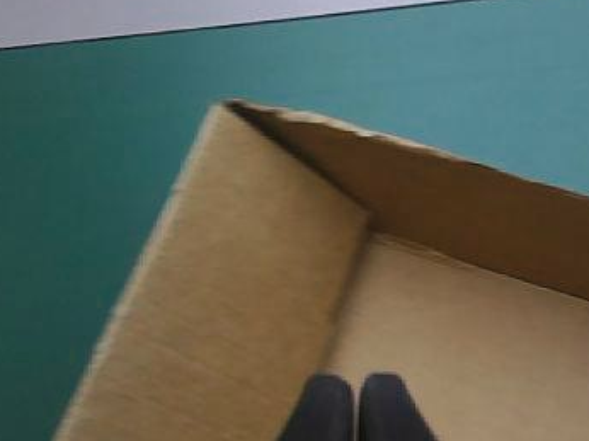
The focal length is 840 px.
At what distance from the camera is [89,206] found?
0.490 metres

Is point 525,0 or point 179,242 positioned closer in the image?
point 179,242

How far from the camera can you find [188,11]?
21.04 inches

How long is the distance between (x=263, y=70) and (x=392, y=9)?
3.40 inches

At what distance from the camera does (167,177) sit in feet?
1.596

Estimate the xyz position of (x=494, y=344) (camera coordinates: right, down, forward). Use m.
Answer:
(0.096, 0.060, 0.401)

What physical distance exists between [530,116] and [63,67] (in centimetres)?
28.7

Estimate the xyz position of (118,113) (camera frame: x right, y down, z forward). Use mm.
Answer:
(-106, -65, 513)

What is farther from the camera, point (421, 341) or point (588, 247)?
point (421, 341)

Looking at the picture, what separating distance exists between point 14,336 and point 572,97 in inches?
12.99

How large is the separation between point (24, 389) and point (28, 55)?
0.217 metres

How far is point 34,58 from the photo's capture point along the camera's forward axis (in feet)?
1.781

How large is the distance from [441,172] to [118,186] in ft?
0.769

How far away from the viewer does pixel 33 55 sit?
1.787 feet

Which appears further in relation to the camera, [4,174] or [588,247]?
[4,174]

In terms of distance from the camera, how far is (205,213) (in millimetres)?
326

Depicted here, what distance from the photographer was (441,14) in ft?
1.626

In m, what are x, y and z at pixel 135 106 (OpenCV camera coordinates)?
(-0.095, -0.069, 0.513)

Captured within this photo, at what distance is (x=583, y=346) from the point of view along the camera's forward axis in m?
0.392

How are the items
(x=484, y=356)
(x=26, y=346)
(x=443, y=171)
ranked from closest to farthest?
(x=443, y=171) → (x=484, y=356) → (x=26, y=346)

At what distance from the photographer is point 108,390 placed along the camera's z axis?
29.7cm

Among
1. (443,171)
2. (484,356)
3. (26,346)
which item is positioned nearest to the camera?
(443,171)

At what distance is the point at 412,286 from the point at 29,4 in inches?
12.70
